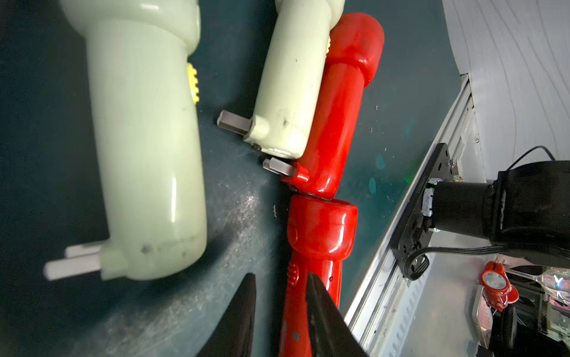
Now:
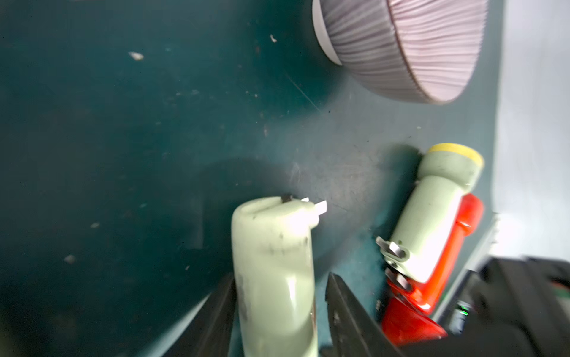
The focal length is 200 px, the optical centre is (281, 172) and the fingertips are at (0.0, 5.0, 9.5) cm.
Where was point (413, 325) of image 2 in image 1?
[310, 217]
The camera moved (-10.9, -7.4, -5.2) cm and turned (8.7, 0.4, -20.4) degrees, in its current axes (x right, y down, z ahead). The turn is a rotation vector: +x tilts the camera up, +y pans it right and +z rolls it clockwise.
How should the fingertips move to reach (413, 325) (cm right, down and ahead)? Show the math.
In image 1: (310, 217)
Lens distortion: small
Without the rotation = (310, 217) rotated by (-8.7, -0.4, 20.4) degrees = (286, 257)
Disparity in x = 286 - 413 = -127 px
Pixels from centre = 286 - 281 = 5 px
Depth = (focal length · move right - pixels from centre · move ahead) / disparity = (200 · (-10.9) - 5 · (-5.2)) / (-127) = (-2180 - (-26)) / (-127) = -2154 / (-127) = 17.0 cm
Right of the camera ≈ 11.3 cm
Down from the camera ≈ 12.3 cm
Offset = (right, down, depth) - fingertips = (11.3, 12.3, 17.0) - (0.0, 5.0, 9.5) = (11.3, 7.3, 7.5) cm
Would closing now pinch that exact spot? no
